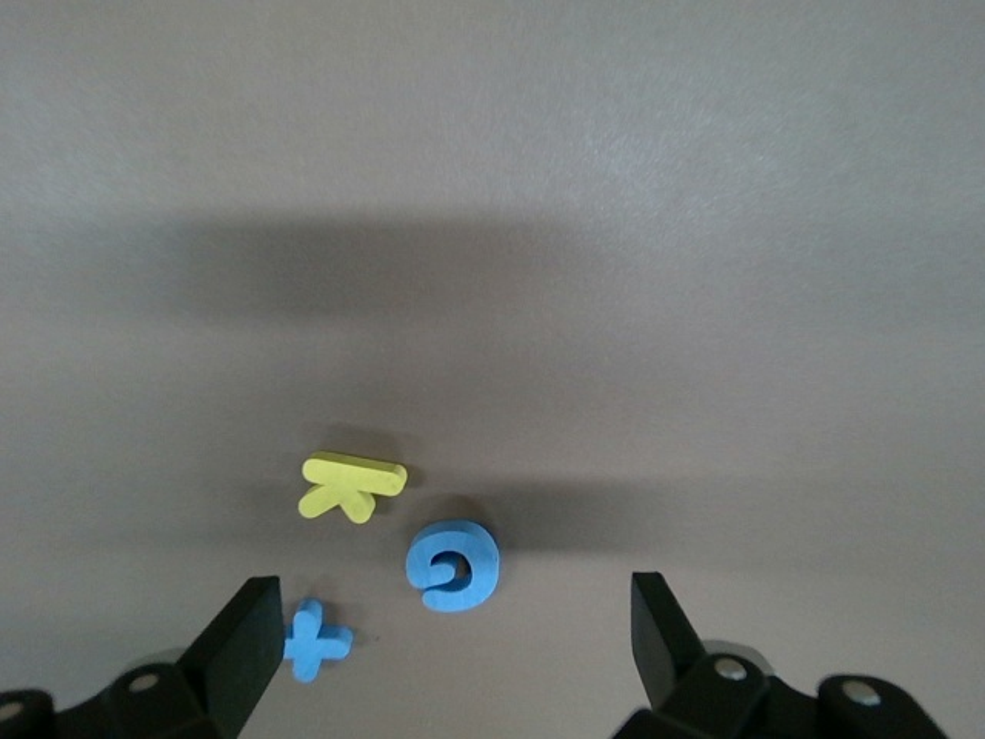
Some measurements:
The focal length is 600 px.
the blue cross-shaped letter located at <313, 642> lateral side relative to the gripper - left
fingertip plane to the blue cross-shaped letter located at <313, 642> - 1.8 inches
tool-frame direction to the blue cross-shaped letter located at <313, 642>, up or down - down
